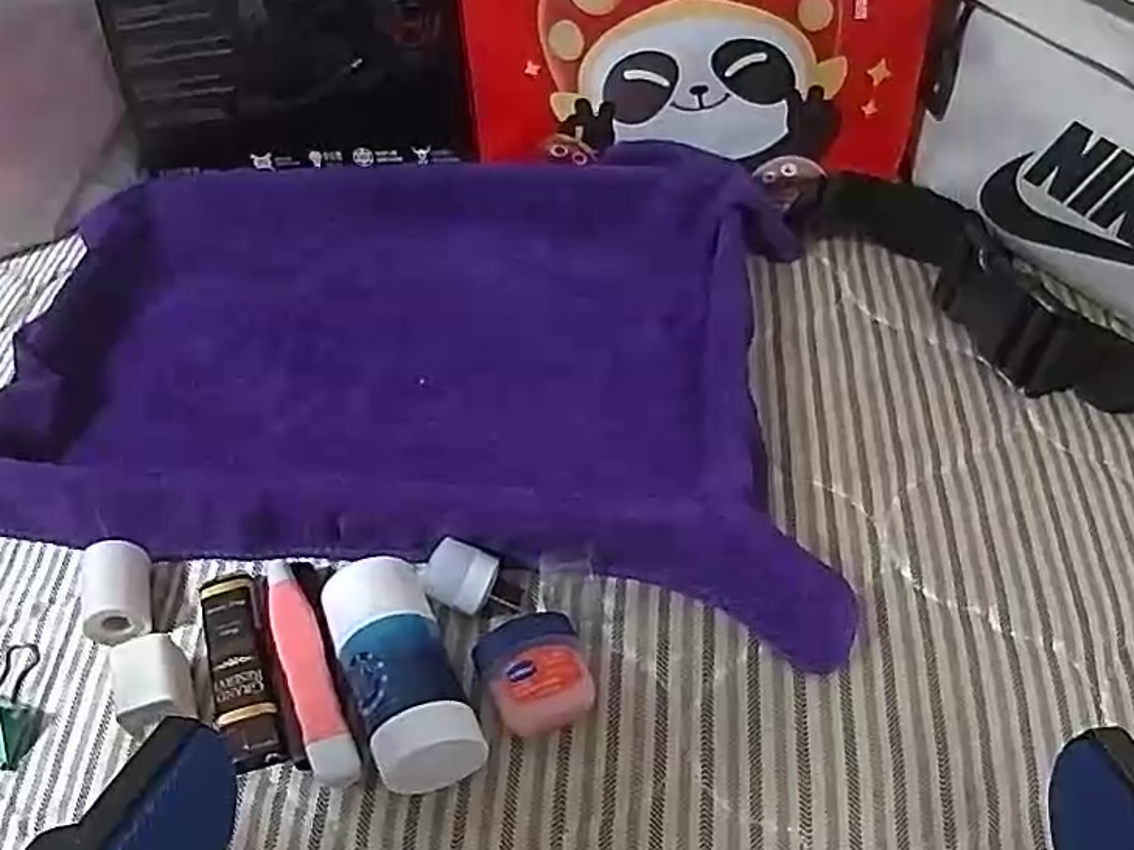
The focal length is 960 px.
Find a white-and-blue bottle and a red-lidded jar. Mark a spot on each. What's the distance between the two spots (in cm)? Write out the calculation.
White-and-blue bottle: at (394, 667), depth ≈ 29.1 cm
Red-lidded jar: at (534, 674), depth ≈ 30.7 cm
Gap across the image ≈ 4.3 cm
Depth gap = 30.7 - 29.1 = 1.6 cm
Distance = sqrt(gap across the image^2 + depth gap^2) = sqrt(4.3^2 + 1.6^2) = 4.6 cm
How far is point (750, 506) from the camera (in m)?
0.328
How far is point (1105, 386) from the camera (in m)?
0.402
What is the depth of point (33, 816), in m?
0.281
